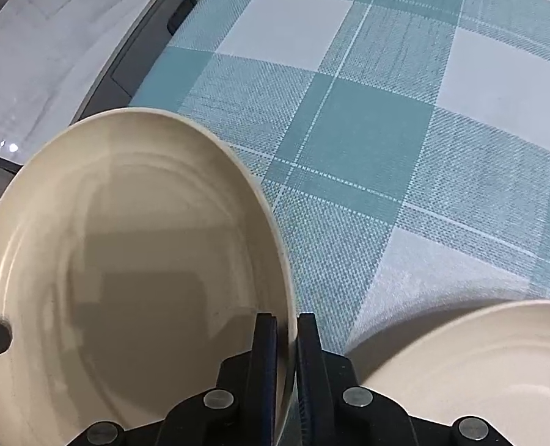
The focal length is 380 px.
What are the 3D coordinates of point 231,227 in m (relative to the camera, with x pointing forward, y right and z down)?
(0.163, -0.019, 0.002)

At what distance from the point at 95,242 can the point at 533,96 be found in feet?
0.87

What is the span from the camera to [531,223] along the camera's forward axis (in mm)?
161

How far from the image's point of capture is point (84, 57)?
424mm

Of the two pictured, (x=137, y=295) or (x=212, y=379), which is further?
(x=137, y=295)

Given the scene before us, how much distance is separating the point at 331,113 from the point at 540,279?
145mm

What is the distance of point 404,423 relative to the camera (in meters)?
0.07

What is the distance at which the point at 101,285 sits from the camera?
17.5 cm

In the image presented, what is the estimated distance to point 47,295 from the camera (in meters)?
0.18

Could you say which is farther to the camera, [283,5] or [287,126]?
[283,5]

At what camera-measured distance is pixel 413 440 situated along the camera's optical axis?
0.199 feet

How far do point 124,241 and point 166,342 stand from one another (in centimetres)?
5.6

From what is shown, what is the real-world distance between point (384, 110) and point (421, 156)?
0.03m

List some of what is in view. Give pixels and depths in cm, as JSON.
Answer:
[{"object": "checked tablecloth", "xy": [387, 104], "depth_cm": 20.0}]

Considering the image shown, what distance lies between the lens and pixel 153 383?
0.502 ft

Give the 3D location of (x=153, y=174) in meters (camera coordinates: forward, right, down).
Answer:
(0.180, -0.060, -0.025)

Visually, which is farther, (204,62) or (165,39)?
(165,39)

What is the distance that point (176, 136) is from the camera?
0.17m
